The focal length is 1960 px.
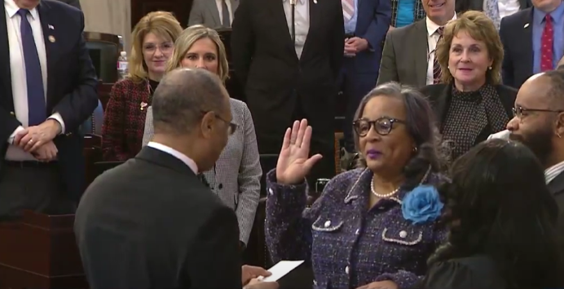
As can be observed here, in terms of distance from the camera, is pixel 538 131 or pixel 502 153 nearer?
pixel 502 153

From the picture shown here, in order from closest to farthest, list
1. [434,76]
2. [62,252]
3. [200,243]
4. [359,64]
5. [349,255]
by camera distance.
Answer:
[200,243] → [349,255] → [62,252] → [434,76] → [359,64]

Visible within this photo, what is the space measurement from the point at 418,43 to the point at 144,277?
610cm

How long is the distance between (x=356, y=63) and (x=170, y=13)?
236 cm

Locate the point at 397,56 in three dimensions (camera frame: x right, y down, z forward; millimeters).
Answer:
(643, -490, 10891)

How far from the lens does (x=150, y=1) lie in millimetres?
18250

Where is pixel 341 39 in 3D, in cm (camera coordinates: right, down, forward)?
(36, -65, 1205)

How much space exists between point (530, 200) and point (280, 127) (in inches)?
265

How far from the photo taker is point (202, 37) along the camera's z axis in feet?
28.6

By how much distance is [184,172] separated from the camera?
516 cm

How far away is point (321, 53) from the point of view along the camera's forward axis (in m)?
11.9

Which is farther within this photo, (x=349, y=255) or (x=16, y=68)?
(x=16, y=68)

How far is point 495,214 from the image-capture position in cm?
503

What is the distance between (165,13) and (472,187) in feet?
18.0

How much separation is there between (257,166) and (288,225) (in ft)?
6.65

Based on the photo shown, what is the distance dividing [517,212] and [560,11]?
623 centimetres

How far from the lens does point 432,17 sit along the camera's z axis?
11.0 meters

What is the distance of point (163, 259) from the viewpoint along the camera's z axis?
4863mm

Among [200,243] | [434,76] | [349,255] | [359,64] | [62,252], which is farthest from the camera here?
[359,64]

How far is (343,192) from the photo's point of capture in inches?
261

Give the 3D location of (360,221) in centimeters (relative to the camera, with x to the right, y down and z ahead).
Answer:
(25, 25, 634)

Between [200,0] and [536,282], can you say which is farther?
[200,0]

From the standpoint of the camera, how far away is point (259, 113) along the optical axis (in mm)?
11805
